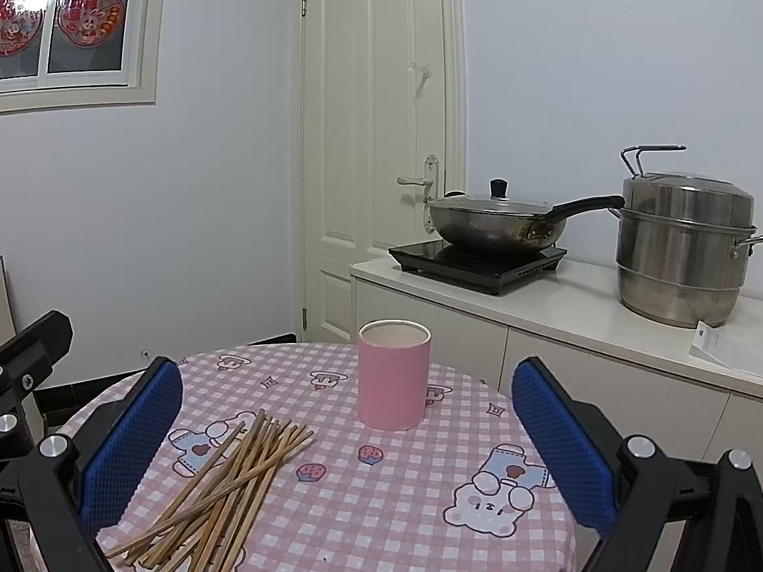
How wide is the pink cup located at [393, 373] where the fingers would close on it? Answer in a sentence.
The width of the pink cup located at [393, 373] is 7.8 centimetres.
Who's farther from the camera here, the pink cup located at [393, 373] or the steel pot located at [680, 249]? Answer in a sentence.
Of the pink cup located at [393, 373] and the steel pot located at [680, 249], the one with the larger depth is the steel pot.
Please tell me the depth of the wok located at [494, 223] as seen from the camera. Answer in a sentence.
From the lens, the wok located at [494, 223] is about 74.7 centimetres away.
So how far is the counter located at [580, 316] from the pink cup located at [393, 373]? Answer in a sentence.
The Euclidean distance from the counter located at [580, 316] to the pink cup located at [393, 373] measures 36.7 centimetres.
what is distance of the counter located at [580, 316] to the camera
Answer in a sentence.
In this image, the depth of the counter located at [580, 316] is roughly 57.7 centimetres.
